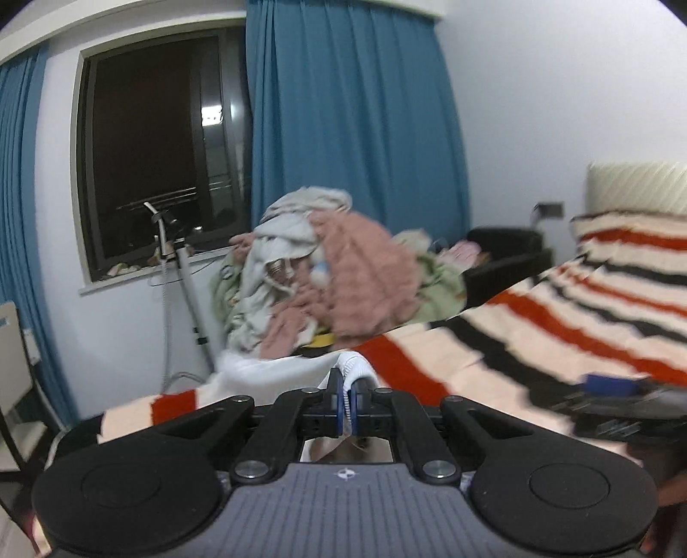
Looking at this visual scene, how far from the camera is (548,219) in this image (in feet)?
4.913

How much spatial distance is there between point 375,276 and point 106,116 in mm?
1738

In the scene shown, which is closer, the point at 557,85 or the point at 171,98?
the point at 557,85

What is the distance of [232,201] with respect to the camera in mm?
1618

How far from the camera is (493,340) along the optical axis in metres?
0.607

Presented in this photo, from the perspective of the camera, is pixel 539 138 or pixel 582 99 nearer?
pixel 582 99

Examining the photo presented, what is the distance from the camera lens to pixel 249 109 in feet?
4.970

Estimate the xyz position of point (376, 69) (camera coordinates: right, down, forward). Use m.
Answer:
(0.173, -1.435, 1.607)

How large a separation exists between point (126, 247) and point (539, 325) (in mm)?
1826

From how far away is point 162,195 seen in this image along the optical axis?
4.756ft

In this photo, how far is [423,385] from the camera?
0.500 m

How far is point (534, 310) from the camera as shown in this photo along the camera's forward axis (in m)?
0.670

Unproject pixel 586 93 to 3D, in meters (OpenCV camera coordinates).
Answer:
(1.180, -1.027, 0.994)

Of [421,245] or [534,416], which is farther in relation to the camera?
[421,245]

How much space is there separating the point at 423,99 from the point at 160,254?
5.899 feet

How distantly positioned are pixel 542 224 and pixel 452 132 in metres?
0.876

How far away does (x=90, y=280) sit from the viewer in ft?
4.181

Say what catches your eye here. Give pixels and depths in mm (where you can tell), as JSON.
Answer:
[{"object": "window", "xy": [163, 172]}, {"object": "dark armchair", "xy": [503, 253]}, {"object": "garment steamer pole", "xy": [189, 292], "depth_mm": 1174}, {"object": "white garment", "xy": [279, 372]}]
